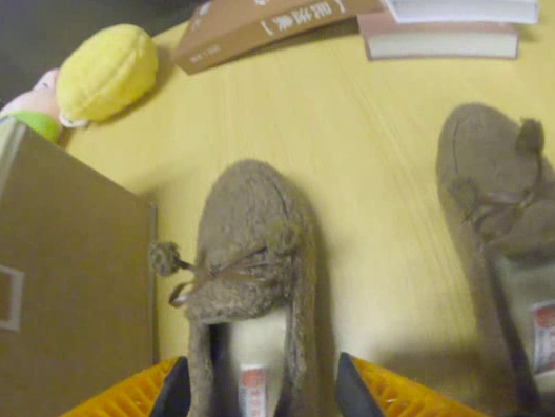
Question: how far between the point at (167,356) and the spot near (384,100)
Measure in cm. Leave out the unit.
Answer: 32.3

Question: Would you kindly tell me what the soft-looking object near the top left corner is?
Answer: A plush toy

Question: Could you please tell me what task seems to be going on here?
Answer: Picking up or arranging shoes

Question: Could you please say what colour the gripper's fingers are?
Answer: Orange and black

